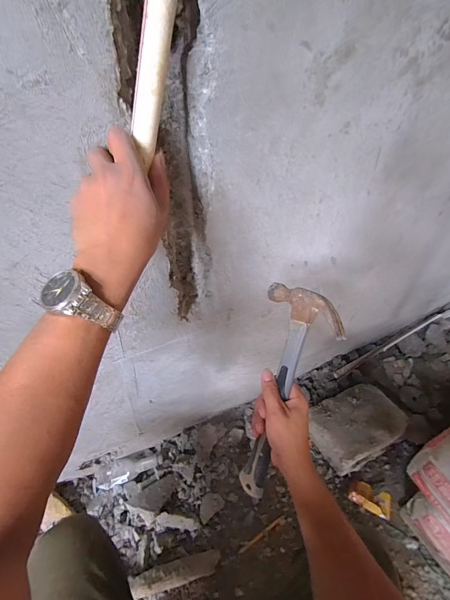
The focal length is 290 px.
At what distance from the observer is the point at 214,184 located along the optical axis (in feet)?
1.235

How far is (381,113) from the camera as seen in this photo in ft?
1.327

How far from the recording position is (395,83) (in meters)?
0.379

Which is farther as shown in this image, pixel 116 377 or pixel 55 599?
pixel 116 377

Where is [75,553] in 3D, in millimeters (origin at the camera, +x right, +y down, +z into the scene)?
(-231, 391, 444)

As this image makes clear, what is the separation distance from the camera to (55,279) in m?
0.248

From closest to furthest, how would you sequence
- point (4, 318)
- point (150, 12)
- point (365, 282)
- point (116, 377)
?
point (150, 12)
point (4, 318)
point (116, 377)
point (365, 282)

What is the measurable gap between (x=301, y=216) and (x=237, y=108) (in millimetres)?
215

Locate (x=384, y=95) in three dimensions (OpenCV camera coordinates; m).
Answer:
(0.212, -0.273, 0.384)

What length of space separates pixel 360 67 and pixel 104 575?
789 mm

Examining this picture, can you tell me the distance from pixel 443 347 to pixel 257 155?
125.2cm

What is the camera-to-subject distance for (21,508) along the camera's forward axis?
0.648ft

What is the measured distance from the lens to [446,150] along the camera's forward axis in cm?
52.4

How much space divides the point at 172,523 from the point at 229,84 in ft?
3.142

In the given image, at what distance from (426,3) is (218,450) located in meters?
1.026

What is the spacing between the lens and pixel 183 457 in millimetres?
886

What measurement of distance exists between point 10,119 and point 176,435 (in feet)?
2.947

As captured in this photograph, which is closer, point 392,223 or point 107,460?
point 392,223

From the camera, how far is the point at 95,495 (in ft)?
2.673

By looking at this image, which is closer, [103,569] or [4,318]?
[4,318]

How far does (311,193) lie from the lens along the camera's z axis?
0.459m

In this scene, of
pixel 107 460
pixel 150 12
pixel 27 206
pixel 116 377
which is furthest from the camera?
pixel 107 460

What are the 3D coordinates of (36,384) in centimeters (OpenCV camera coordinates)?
(-14.5, 6.5, 22.1)
